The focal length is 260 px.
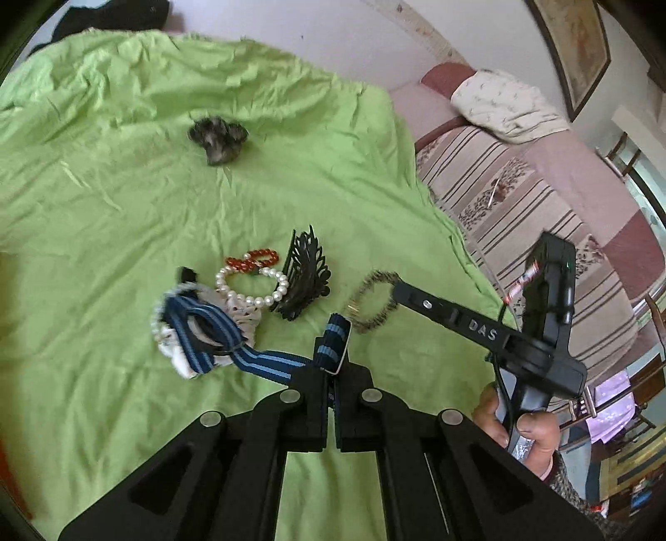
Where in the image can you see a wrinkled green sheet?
[104, 208]

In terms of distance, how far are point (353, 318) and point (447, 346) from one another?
0.532 feet

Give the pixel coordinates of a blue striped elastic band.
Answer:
(267,362)

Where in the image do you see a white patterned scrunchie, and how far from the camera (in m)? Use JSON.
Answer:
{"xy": [246, 314], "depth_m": 0.208}

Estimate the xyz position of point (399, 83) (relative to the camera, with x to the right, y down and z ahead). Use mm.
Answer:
(256, -733, 732)

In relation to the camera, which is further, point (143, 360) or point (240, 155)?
point (240, 155)

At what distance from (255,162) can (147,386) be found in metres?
0.372

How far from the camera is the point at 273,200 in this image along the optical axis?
35.2 centimetres

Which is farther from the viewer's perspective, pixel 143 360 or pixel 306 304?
pixel 306 304

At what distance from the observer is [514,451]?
0.126 meters

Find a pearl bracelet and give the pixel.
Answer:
[250, 287]

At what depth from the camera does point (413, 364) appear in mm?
289

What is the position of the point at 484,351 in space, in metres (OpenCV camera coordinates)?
(0.262, 0.125, 0.370)

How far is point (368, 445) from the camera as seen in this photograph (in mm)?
67

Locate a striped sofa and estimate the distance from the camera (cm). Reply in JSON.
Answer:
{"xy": [520, 217], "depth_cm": 45.6}

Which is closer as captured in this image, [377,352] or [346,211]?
[377,352]

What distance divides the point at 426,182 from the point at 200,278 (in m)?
0.629

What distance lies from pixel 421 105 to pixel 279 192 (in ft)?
2.142

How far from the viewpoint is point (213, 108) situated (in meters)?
0.356

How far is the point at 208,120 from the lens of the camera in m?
0.299

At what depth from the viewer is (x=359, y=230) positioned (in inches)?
16.14

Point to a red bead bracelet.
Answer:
(254, 260)

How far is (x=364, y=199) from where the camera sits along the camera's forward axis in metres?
0.474
